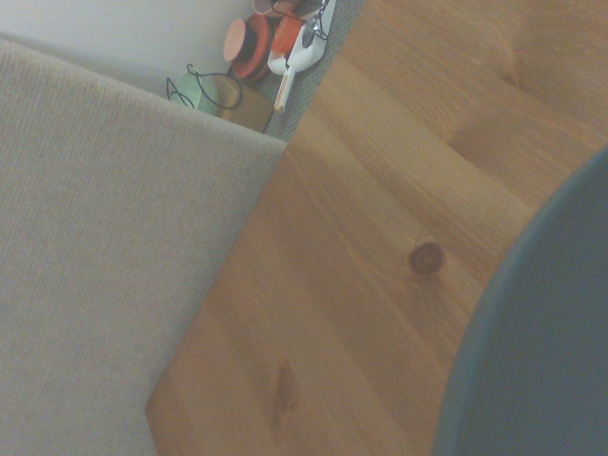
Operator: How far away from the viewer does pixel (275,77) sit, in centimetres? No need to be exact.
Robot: 225 cm.
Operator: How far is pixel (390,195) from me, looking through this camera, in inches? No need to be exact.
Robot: 18 in.
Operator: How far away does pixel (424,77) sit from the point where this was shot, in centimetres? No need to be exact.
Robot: 46 cm.
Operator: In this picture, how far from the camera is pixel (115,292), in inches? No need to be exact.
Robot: 24 in.
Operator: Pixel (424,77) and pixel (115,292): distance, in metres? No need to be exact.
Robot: 0.32 m.
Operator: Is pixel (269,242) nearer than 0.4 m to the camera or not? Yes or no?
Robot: No.
